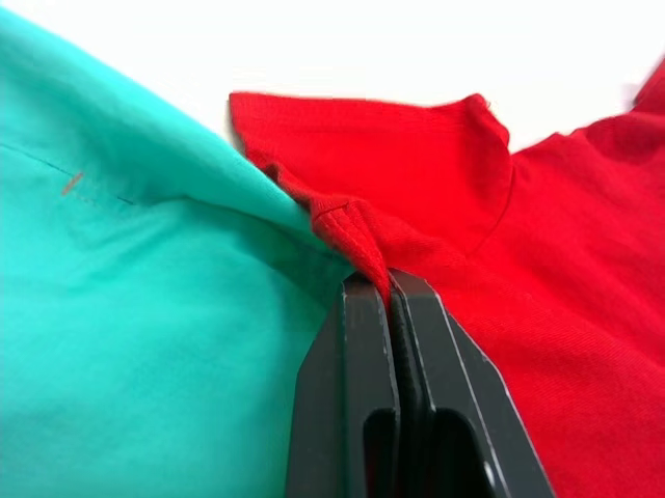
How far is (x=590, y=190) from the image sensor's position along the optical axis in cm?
16.5

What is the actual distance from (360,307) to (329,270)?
2.7 cm

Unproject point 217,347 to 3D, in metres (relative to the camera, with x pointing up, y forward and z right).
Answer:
(-0.021, 0.088, -0.025)

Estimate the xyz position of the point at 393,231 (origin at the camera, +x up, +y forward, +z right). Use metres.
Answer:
(0.004, 0.101, 0.015)

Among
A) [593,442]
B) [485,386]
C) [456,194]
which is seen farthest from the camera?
[456,194]

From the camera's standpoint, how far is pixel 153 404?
0.253 feet

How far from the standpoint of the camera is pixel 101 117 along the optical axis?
0.092 metres

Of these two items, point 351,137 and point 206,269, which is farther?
point 351,137

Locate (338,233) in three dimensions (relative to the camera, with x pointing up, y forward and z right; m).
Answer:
(0.003, 0.083, 0.001)

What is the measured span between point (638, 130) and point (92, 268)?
9.09 inches

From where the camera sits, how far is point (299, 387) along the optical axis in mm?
61

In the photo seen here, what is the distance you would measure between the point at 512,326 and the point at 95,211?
106mm

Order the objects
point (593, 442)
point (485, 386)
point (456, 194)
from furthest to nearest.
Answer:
point (456, 194) → point (593, 442) → point (485, 386)

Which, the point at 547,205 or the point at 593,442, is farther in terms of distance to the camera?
the point at 547,205

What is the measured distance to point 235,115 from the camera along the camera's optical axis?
0.446 ft

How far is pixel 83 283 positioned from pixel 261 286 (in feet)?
0.128

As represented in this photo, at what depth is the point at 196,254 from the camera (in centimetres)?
9.7

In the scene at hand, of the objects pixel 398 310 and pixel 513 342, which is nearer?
pixel 398 310

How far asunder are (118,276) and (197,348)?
26 millimetres

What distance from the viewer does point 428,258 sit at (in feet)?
0.352

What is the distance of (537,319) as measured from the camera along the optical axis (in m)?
0.107

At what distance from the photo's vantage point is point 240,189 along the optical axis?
9.2cm

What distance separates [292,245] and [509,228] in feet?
0.254
